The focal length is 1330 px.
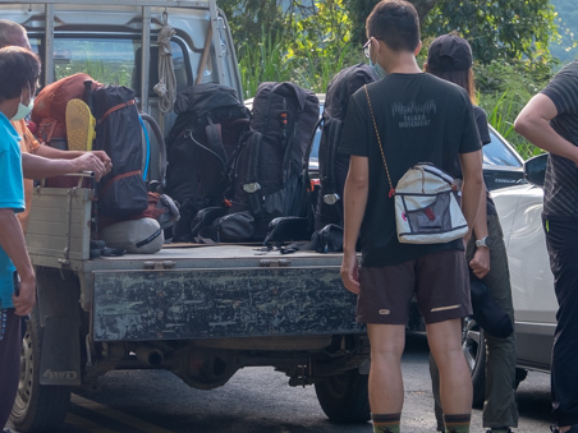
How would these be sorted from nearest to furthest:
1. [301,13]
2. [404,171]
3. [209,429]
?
[404,171], [209,429], [301,13]

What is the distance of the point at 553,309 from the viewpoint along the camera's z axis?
266 inches

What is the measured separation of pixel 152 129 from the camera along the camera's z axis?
6919mm

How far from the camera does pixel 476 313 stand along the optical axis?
587 cm

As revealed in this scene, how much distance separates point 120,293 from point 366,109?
1.31 meters

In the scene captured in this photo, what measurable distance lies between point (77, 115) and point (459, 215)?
1963 mm

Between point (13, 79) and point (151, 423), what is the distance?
7.74 ft

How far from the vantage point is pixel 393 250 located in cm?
531

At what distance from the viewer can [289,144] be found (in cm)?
699

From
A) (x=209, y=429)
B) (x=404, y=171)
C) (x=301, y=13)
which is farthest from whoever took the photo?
(x=301, y=13)

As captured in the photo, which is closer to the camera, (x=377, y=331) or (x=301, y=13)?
(x=377, y=331)

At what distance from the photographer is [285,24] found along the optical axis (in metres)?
22.1

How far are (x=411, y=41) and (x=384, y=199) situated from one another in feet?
2.15

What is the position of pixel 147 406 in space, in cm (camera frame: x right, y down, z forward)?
(-78, 105, 733)

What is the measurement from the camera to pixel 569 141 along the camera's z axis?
237 inches

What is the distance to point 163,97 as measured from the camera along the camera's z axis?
7.68m

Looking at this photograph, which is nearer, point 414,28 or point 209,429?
point 414,28

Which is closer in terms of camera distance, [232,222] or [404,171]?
[404,171]

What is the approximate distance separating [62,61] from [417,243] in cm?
336

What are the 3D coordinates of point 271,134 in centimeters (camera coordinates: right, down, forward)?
(-9, -43, 702)

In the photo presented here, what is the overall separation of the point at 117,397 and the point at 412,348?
264 cm

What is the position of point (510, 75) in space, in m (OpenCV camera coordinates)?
(3.02, -1.92, 18.07)

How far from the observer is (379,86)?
211 inches
